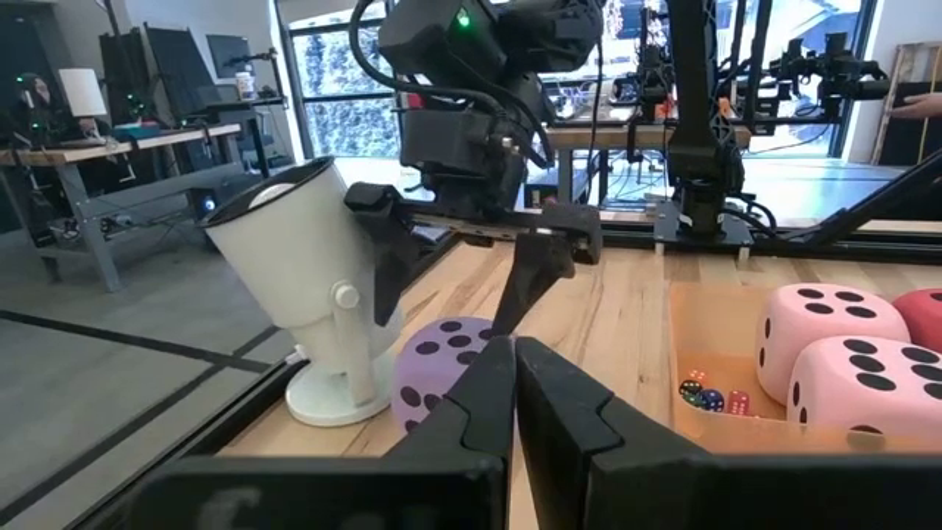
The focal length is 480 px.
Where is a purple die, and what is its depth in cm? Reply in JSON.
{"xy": [446, 345], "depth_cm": 33.8}
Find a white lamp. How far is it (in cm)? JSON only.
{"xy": [286, 234], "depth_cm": 32.4}
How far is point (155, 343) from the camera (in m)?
2.264
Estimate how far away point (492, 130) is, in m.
0.273
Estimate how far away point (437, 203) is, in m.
0.333
